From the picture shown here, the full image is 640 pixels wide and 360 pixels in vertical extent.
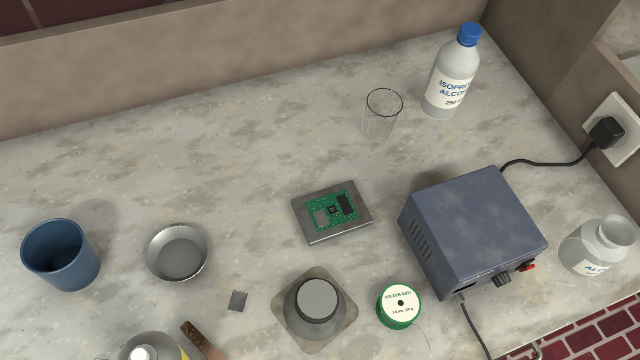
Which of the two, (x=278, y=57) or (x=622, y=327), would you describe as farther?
(x=622, y=327)

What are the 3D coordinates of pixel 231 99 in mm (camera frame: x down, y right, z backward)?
(-132, -146, -812)

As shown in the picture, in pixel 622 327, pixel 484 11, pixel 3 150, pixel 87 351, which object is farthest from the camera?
pixel 622 327

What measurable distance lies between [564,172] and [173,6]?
2.108 ft

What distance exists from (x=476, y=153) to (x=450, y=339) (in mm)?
305

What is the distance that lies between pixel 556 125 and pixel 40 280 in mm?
820

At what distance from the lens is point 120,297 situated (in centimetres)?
63.5

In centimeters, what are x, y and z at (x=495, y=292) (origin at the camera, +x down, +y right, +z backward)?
(15.5, 24.1, -67.9)

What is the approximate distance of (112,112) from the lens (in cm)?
77.6

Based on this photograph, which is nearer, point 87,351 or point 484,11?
point 87,351

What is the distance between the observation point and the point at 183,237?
0.681m

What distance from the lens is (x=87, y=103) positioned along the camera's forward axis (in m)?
0.741

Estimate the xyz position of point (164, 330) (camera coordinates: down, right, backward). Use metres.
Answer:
(0.189, -0.195, -0.619)

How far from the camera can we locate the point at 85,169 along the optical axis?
28.56 inches

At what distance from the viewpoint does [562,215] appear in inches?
29.51

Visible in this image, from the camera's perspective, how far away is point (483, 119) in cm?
83.3

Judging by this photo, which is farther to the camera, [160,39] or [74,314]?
[160,39]

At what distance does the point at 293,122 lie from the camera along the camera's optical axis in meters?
0.799

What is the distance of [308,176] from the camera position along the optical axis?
0.749 meters

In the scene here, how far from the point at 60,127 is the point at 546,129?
0.784m

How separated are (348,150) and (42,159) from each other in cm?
45.7

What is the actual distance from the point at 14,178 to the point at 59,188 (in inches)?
2.66

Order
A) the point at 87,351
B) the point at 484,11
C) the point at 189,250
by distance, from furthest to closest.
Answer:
1. the point at 484,11
2. the point at 189,250
3. the point at 87,351
